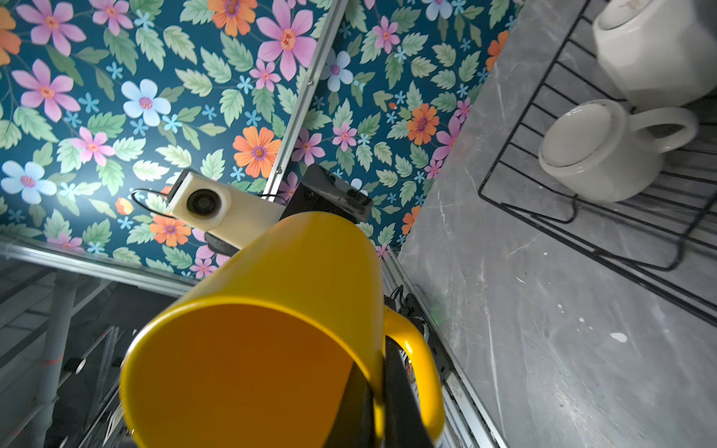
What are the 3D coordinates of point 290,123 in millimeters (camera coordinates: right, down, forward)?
(-206, -210, 605)

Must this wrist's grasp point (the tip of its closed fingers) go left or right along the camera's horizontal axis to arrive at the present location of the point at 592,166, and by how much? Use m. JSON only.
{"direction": "right", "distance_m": 0.217}

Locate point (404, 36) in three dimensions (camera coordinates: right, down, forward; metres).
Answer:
(0.071, -0.422, 0.629)

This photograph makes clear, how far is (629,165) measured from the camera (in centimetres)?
25.0

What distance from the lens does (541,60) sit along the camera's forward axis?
493 millimetres

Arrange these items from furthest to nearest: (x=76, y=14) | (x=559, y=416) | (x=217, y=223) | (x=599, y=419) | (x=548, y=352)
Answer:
1. (x=76, y=14)
2. (x=548, y=352)
3. (x=559, y=416)
4. (x=599, y=419)
5. (x=217, y=223)

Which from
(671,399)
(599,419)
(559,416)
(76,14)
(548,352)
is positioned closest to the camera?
(671,399)

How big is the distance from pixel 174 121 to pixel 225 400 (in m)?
0.68

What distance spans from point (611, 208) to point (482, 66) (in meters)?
0.54

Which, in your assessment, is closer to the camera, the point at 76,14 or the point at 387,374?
the point at 387,374

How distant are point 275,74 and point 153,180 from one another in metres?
0.38

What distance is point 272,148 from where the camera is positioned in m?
0.64

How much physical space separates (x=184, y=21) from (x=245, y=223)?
0.58 metres

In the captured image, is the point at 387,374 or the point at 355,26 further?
the point at 355,26

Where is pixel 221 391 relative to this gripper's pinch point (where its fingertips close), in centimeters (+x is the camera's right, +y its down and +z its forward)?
(-6.4, 1.8, 1.1)

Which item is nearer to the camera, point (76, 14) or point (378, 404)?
point (378, 404)

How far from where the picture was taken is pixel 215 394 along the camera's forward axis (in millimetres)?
103

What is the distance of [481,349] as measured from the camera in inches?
16.01

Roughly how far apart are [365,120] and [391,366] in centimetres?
66.1

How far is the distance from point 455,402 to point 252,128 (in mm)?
689

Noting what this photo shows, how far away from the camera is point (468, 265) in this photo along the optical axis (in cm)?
48.8

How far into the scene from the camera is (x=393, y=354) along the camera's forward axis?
8.8cm

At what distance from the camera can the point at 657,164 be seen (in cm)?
25.8

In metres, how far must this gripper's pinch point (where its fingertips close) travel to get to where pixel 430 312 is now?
0.48

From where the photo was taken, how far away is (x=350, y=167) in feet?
2.33

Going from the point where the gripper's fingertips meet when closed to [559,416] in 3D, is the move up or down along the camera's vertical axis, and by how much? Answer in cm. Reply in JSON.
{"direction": "down", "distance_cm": 16.9}

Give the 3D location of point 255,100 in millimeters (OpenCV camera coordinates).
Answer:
(-288, -261, 600)
